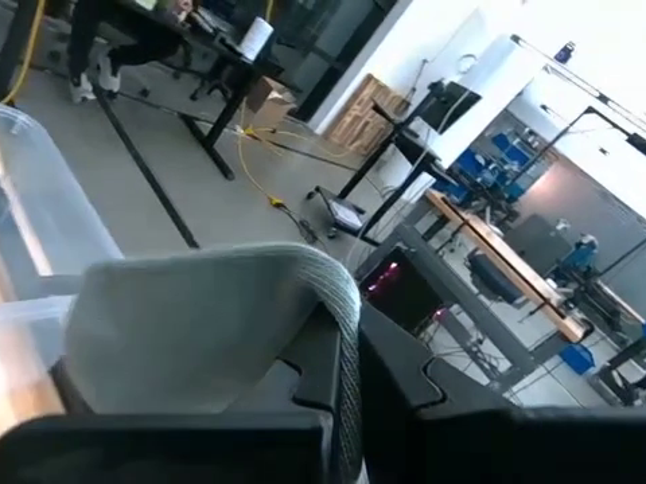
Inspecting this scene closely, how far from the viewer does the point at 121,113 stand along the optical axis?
2.673 meters

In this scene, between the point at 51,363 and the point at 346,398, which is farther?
the point at 51,363

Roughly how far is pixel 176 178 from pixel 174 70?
1.523 meters

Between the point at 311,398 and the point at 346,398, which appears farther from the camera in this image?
the point at 346,398

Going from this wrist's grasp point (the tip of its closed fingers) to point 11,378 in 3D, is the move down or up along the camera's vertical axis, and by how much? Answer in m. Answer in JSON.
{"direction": "down", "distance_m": 0.096}

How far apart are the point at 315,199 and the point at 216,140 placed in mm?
1006

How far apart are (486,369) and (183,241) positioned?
1.973 meters

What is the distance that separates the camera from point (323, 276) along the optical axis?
0.098 m

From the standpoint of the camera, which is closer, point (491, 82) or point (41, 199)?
point (41, 199)

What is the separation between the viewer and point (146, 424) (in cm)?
3.3

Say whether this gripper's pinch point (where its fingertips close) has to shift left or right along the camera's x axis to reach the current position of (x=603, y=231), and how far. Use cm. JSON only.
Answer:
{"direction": "right", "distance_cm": 245.8}

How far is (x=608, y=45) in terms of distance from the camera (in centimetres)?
414.9

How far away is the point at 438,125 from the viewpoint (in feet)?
10.036

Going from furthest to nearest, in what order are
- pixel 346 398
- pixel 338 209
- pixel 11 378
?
pixel 338 209 → pixel 11 378 → pixel 346 398

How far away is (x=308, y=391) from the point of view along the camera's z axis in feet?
0.204

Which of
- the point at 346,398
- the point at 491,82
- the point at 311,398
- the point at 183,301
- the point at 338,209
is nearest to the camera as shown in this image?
the point at 311,398

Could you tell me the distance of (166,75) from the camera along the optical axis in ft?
11.621

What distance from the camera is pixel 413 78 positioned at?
4.894 m

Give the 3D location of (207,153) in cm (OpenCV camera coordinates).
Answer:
(-81.5, -62.3, 304.8)

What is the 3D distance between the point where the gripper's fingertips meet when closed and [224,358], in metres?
0.036

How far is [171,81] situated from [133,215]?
197.2 cm

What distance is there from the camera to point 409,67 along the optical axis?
4757mm

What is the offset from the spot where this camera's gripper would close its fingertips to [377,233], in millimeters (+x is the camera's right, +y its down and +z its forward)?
(425, -89, 3399)

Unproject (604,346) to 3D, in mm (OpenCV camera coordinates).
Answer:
(2559, 949, 4039)

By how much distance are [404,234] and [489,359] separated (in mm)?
941

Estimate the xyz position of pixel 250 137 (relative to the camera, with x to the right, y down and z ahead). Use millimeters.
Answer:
(-640, -924, 3838)

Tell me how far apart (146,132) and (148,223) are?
3.041 ft
